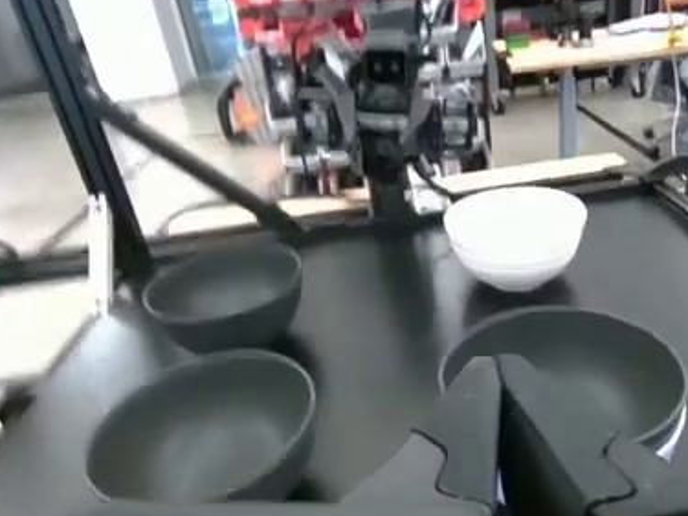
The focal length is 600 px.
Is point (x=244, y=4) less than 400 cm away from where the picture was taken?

yes

